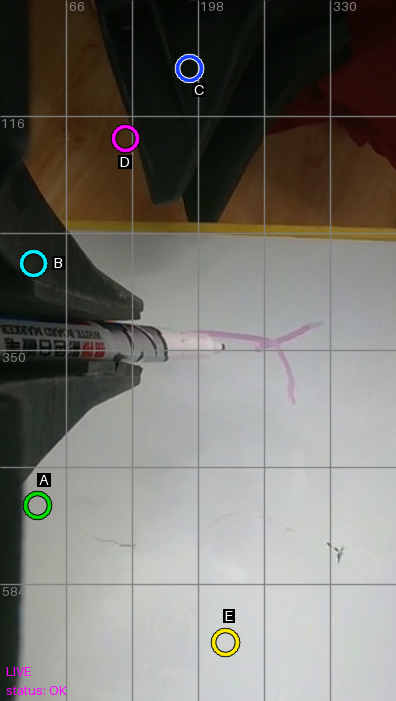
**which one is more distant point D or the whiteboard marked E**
Point D.

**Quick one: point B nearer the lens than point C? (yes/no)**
Yes.

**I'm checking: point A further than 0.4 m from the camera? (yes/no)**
No.

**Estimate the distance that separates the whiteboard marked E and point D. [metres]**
0.351 m.

